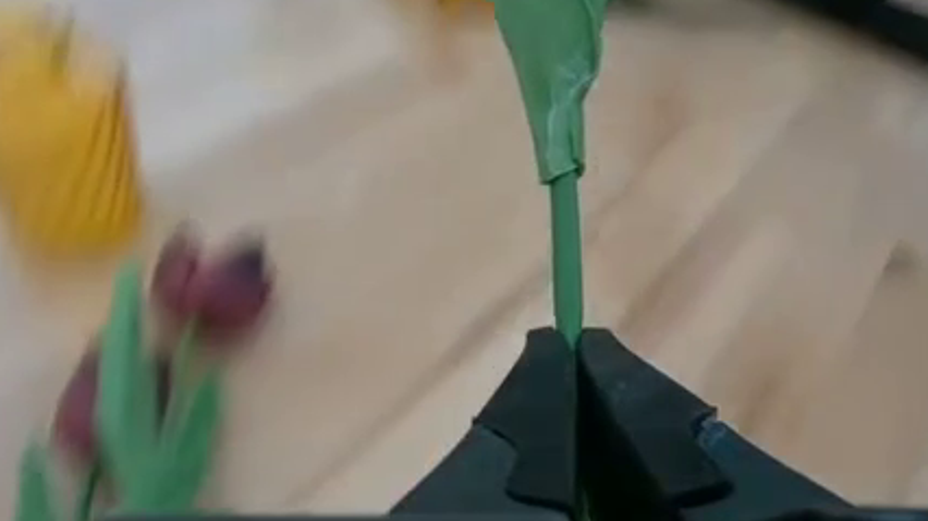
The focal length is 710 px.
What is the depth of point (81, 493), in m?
0.234
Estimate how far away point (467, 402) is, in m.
0.293
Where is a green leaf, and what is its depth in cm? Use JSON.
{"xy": [129, 389], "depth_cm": 23.5}
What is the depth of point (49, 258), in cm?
31.5
